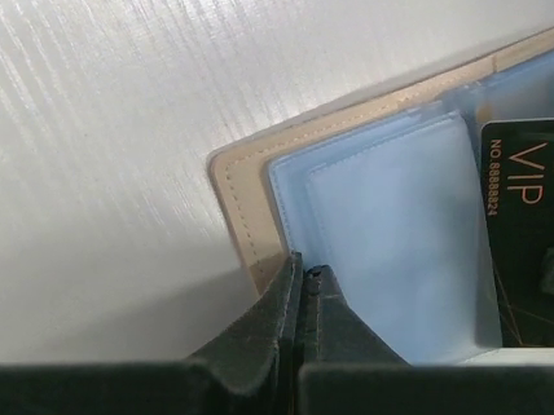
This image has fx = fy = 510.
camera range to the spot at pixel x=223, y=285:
0.145 meters
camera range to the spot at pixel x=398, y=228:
0.158 meters
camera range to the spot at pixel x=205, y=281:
0.143 meters
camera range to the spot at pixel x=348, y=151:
0.149 meters
